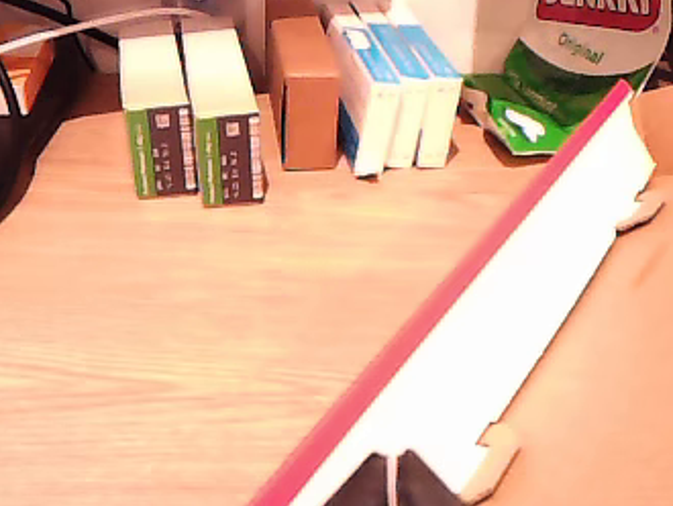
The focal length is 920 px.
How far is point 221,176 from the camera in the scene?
1.505 ft

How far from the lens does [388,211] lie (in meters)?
0.467

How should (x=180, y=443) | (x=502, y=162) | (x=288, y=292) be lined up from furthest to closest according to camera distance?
(x=502, y=162) > (x=288, y=292) > (x=180, y=443)

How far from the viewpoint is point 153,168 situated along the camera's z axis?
46.4 cm

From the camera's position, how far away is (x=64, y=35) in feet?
1.923

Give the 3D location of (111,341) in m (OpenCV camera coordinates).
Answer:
(-0.090, 0.036, 0.370)

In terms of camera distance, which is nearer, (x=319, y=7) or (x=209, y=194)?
(x=209, y=194)

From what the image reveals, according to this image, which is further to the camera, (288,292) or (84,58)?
(84,58)

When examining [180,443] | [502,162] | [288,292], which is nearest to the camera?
[180,443]

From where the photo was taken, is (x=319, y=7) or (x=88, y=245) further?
(x=319, y=7)

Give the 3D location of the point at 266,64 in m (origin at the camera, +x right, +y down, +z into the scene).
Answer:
(-0.045, -0.121, 0.596)

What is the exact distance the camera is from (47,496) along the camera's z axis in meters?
0.297

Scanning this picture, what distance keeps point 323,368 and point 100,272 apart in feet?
0.395

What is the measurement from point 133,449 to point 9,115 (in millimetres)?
252

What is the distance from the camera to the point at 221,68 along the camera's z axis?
0.500 metres

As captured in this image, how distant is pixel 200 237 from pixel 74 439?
14.4 cm

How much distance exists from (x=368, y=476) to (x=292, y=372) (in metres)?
0.236

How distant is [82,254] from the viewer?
0.427 meters

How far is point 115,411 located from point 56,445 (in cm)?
2.5

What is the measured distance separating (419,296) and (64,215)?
0.599ft

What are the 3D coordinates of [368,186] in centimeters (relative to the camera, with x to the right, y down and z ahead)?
(1.7, -3.5, 49.0)

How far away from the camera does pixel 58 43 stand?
0.577 meters

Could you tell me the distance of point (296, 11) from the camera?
57.8 centimetres
